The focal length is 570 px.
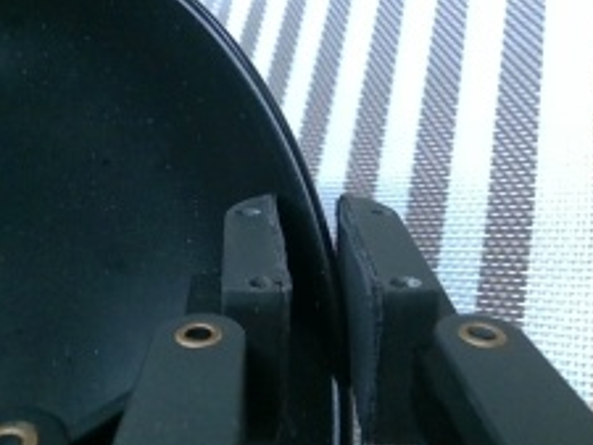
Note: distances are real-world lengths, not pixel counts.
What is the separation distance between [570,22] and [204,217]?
11.1 centimetres

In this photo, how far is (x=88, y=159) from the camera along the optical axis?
0.161 metres

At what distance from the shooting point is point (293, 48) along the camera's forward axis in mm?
221

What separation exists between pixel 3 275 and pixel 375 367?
140 mm

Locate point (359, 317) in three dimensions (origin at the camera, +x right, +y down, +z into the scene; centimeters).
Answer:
(0.9, 1.3, 8.2)

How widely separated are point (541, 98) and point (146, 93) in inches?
4.03

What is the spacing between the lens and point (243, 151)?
0.116 m

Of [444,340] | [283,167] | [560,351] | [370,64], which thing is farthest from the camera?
[370,64]

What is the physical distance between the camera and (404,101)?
0.179 m

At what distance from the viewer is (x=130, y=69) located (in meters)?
0.143

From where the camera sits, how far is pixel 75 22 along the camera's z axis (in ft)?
0.506

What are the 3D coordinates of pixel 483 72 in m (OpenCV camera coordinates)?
(0.053, -0.043, 0.166)

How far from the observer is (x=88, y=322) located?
0.158 metres

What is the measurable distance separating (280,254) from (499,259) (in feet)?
0.260

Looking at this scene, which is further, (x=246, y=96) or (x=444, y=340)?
(x=246, y=96)

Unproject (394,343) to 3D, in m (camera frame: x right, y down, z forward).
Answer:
(0.013, 0.016, 0.076)

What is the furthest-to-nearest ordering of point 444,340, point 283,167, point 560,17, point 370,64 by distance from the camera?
point 370,64 > point 560,17 > point 283,167 > point 444,340

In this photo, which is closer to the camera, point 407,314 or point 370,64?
point 407,314

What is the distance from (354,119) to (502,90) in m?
0.047

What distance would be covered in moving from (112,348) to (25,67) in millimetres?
91

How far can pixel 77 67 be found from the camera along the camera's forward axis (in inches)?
6.27

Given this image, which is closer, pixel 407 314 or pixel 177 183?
pixel 407 314

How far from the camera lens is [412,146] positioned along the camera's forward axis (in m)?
0.171
